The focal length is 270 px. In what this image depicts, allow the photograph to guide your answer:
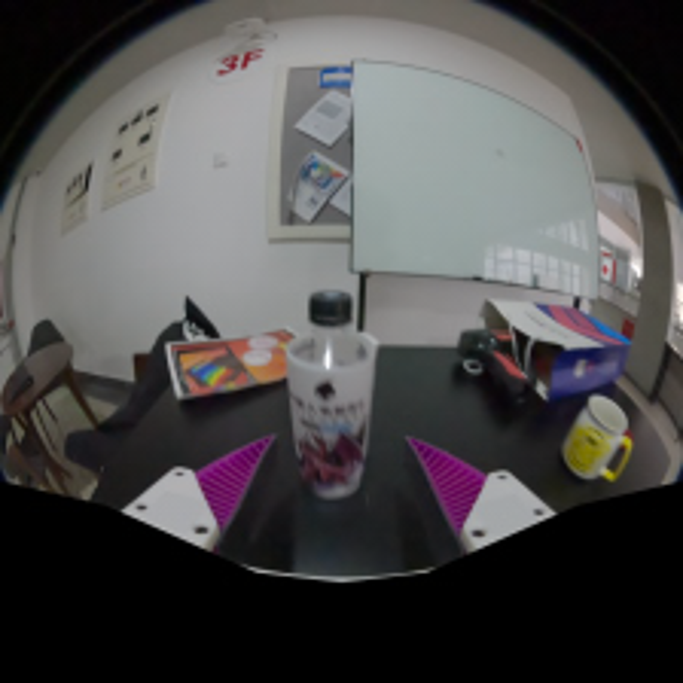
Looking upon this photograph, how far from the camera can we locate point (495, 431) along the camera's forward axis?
30.8cm

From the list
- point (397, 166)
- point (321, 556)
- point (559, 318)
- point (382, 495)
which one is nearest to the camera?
point (321, 556)

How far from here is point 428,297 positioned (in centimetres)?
124.8

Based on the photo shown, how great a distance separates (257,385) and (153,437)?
0.612ft

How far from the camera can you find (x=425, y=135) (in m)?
0.65

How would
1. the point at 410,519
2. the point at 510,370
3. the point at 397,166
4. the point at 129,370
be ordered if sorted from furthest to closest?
1. the point at 129,370
2. the point at 397,166
3. the point at 510,370
4. the point at 410,519

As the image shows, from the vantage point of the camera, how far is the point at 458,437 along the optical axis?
0.999ft

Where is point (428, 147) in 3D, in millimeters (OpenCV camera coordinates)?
(283, -631, 667)

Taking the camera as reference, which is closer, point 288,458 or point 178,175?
point 288,458

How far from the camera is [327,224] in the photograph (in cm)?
112.6

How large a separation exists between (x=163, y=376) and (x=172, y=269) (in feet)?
3.11

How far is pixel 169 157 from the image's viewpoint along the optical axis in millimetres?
939

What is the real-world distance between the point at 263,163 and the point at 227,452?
4.077 feet

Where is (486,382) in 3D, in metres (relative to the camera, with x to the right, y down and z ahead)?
(0.260, 0.076, 0.427)

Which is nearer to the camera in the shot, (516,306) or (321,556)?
(321,556)

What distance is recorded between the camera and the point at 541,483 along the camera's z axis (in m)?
0.21

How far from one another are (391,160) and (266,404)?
0.78m

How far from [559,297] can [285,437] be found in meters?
1.74

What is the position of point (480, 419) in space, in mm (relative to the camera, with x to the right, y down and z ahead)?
(199, 113, 335)

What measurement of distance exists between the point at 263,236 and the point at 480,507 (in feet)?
4.25

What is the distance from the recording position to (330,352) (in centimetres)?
18.1

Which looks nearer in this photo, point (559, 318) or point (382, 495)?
point (382, 495)

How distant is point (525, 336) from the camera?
43.6 centimetres
